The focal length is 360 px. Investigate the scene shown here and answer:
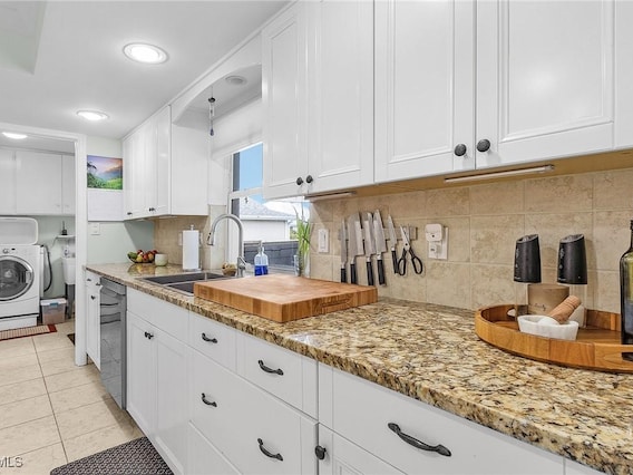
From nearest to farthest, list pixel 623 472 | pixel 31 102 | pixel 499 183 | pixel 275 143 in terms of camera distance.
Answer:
pixel 623 472 → pixel 499 183 → pixel 275 143 → pixel 31 102

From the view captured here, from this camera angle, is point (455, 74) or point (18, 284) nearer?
point (455, 74)

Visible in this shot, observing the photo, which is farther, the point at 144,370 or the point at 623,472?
the point at 144,370

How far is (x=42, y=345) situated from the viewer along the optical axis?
371cm

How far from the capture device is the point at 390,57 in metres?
1.15

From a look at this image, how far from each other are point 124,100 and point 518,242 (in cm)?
270

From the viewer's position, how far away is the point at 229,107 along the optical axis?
8.60ft

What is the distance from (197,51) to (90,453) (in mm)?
2258

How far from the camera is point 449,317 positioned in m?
1.18

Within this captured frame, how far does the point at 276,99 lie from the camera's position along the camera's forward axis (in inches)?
62.6

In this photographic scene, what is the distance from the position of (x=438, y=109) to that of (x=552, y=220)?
481 millimetres

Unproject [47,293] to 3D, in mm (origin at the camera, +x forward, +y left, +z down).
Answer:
(4889, 3778, 791)

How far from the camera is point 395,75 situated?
1140mm

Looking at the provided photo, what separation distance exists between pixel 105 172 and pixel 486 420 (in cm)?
386

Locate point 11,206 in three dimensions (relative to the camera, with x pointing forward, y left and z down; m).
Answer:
(4.39, 3.85, -0.39)

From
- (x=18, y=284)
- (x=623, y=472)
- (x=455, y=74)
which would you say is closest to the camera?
(x=623, y=472)

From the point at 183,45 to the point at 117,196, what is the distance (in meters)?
2.24

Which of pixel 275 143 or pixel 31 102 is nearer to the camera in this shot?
pixel 275 143

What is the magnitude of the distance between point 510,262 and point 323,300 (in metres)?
0.62

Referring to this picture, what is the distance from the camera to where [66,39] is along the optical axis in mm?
1758

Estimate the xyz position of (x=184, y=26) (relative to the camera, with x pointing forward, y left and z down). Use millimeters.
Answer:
(1683, 629, -1002)

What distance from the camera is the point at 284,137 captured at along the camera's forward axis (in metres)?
1.56

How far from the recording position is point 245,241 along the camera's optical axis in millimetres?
2666
